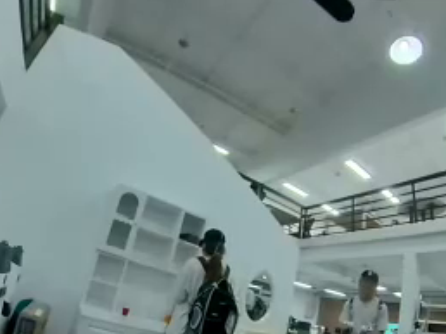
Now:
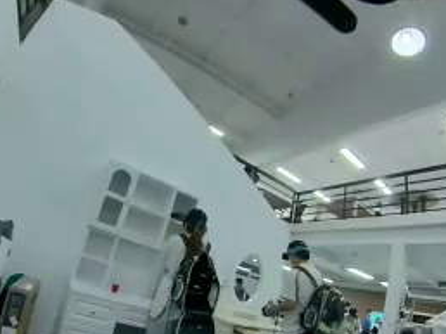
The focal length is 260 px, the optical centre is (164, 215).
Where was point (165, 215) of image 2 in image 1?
[173, 236]
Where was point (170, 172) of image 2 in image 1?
[177, 193]
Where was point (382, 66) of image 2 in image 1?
[382, 76]
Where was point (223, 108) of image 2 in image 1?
[227, 127]
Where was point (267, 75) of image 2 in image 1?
[268, 92]
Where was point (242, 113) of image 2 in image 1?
[246, 131]
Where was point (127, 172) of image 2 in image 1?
[134, 195]
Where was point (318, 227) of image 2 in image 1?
[328, 241]
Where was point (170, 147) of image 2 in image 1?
[176, 169]
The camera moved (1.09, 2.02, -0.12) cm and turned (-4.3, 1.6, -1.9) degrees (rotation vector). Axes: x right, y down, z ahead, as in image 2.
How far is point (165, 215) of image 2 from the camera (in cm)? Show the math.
Same point in image 1: (173, 236)
Lens distortion: small
Without the rotation = (173, 236) rotated by (4.3, -1.6, 1.9) degrees = (165, 217)
Parallax in y = 217 - 215 = 2 px, too small to triangulate
Estimated depth ≈ 247.8 cm
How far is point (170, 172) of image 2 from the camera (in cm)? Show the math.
Same point in image 1: (177, 193)
Lens distortion: small
Without the rotation = (177, 193) rotated by (4.3, -1.6, 1.9) degrees = (171, 174)
Parallax in y = 174 - 172 = 2 px, too small to triangulate
Estimated depth ≈ 271.0 cm
